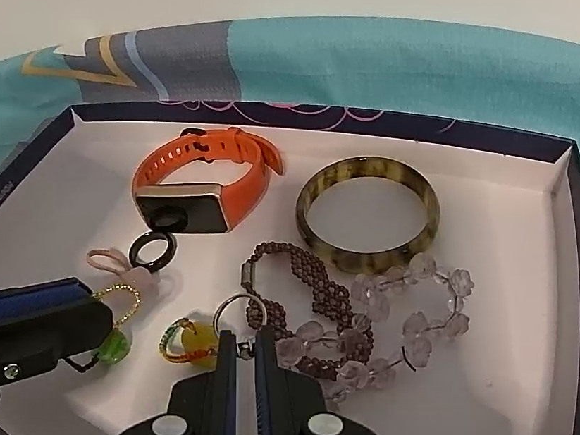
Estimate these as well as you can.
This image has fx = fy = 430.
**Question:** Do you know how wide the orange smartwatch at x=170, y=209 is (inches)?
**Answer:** Somewhere near 2.7 inches.

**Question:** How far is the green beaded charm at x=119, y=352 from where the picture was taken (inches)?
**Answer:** Somewhere near 6.4 inches.

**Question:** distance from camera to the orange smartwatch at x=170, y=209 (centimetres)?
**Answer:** 19.2 centimetres from the camera.

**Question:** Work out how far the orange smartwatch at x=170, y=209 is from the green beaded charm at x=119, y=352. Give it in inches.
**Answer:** I get 2.6 inches.

